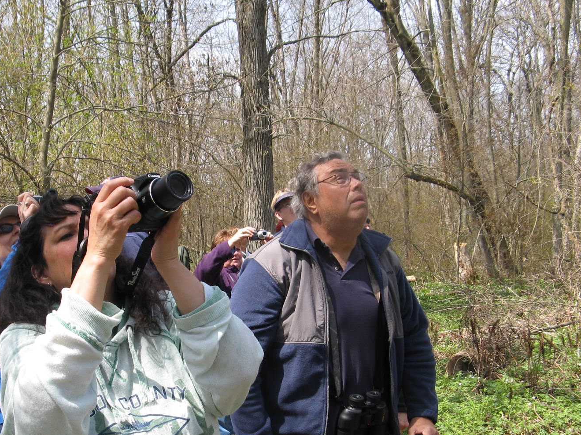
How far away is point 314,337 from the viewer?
7.85 feet

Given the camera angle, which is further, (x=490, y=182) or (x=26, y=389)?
(x=490, y=182)

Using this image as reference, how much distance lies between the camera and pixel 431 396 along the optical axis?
2671mm

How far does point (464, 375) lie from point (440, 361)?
701 mm

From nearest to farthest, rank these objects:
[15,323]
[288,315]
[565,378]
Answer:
[15,323] → [288,315] → [565,378]

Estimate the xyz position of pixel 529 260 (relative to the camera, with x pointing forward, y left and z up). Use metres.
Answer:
(13.00, -4.60, -0.84)

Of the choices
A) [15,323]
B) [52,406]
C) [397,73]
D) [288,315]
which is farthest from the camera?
[397,73]

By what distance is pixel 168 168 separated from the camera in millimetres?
7936

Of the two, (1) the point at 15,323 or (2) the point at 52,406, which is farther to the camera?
(1) the point at 15,323

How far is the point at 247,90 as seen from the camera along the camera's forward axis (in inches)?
355

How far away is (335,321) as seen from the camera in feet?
8.02

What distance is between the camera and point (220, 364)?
4.95 ft

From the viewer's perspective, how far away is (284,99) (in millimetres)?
14174

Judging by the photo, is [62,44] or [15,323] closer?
[15,323]

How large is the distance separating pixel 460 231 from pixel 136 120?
10763 mm

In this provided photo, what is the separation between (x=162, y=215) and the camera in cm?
143

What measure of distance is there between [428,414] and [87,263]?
5.78 ft

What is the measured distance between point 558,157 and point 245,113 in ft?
13.0

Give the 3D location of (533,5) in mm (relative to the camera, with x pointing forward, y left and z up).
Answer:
(15176, -5279, 4607)

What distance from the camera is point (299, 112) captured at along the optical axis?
11.9m

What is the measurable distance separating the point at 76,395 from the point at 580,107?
1028 cm

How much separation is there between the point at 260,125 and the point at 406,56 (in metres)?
5.59

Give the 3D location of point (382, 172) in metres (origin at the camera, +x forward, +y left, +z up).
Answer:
(16.45, -2.23, 1.10)
